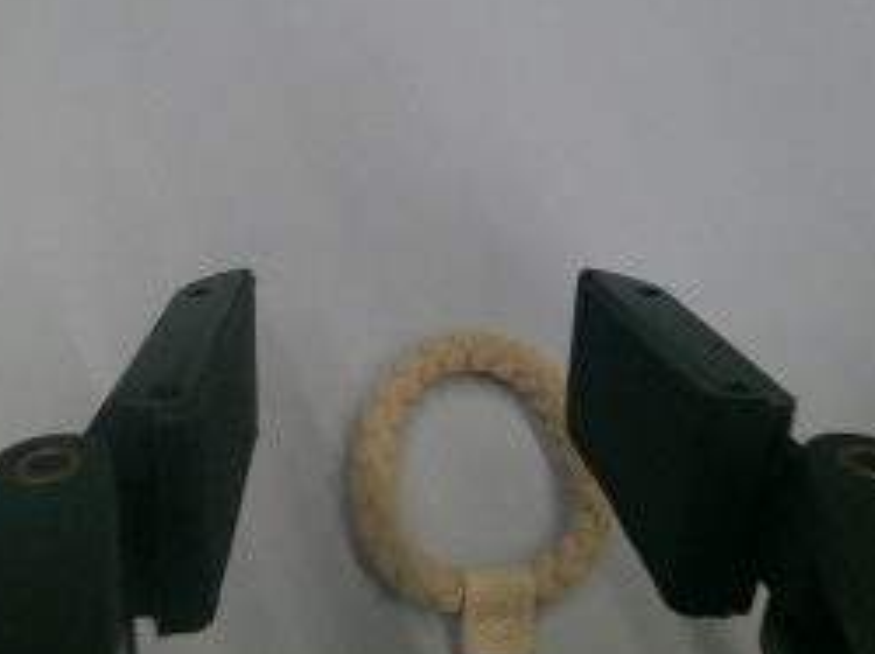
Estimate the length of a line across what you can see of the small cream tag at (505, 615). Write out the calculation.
True size ≈ 1.3 cm
Edge pixels: (467, 615), (533, 615)
Apparent size = 533 − 467 = 66 px
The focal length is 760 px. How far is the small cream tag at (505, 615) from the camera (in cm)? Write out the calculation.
Distance from the camera = focal length × true size ÷ apparent size = 760 × 1.3 ÷ 66 = 15.0 cm
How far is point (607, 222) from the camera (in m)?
0.185
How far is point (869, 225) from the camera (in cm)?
19.9
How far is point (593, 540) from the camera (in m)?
0.150
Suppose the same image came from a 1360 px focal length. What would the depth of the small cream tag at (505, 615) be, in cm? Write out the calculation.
Distance from the camera = focal length × true size ÷ apparent size = 1360 × 1.3 ÷ 66 = 26.8 cm
